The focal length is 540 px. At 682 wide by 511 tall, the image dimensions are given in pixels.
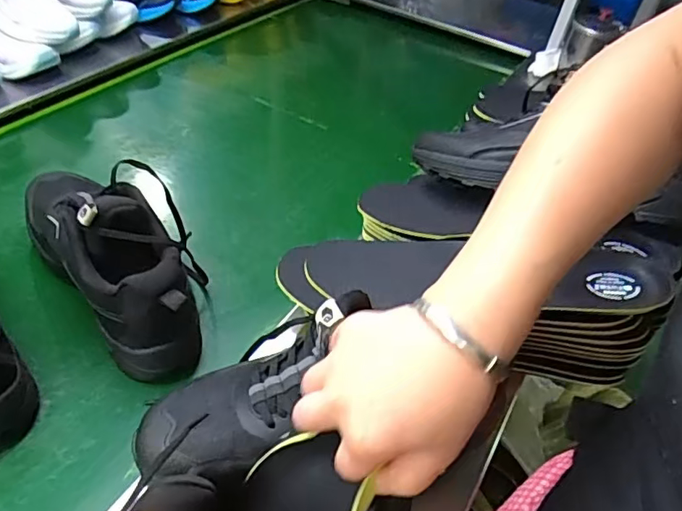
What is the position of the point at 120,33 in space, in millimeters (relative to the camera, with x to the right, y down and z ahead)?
(-466, -466, 1137)

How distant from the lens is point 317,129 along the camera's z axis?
935mm

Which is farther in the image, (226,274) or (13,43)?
(13,43)

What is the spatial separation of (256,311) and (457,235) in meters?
0.234

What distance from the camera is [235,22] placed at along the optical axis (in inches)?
51.02

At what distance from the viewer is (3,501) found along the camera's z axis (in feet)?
1.378

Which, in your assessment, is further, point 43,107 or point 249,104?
point 249,104

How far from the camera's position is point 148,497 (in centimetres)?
27.0

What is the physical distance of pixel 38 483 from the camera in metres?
0.435

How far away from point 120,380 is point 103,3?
32.40 inches

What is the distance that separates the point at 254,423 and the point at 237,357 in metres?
0.174

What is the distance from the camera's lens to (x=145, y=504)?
0.882ft

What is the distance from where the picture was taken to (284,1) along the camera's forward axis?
139.8cm

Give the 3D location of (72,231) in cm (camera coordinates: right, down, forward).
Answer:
(-24.5, -2.1, 48.1)

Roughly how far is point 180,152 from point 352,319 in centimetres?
65.3

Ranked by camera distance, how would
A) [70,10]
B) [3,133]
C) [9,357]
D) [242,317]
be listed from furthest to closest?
[70,10] → [3,133] → [242,317] → [9,357]

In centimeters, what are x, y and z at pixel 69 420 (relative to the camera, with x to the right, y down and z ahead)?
(-25.0, 15.3, 47.8)

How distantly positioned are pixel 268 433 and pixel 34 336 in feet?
1.042

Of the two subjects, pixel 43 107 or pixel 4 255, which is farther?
pixel 43 107

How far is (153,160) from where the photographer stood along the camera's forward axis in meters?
0.825

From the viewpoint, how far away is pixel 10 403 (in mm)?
457

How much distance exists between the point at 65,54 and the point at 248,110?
1.233ft

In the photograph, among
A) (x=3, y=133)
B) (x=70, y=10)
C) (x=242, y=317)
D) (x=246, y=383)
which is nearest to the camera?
(x=246, y=383)
